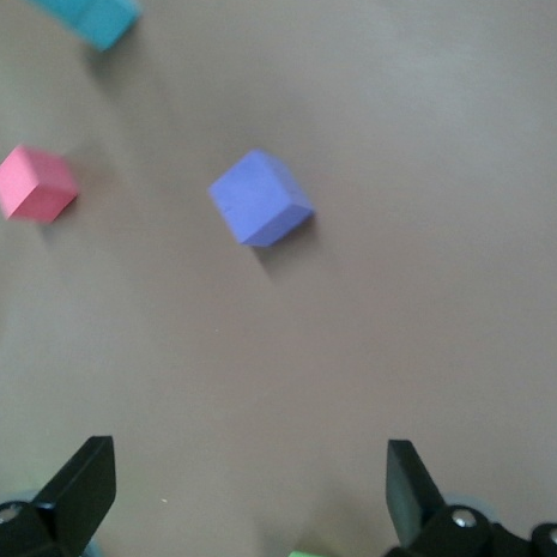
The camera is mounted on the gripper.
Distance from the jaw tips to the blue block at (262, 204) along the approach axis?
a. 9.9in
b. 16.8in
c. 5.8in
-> a
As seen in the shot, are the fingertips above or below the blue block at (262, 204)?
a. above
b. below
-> b
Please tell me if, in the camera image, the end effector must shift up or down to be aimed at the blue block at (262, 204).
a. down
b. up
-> b
